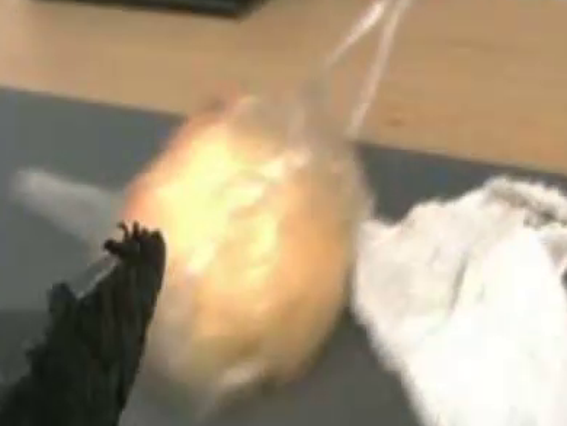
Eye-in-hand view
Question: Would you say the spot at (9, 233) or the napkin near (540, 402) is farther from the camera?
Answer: The spot at (9, 233).

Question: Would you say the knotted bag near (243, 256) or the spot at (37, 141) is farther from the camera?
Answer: The spot at (37, 141).

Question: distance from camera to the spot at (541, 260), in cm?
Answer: 22.8 cm.

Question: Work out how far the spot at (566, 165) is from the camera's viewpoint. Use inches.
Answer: 13.3 in.

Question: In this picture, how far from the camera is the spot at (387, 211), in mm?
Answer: 315 mm.

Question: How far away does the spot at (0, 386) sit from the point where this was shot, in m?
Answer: 0.091 m.

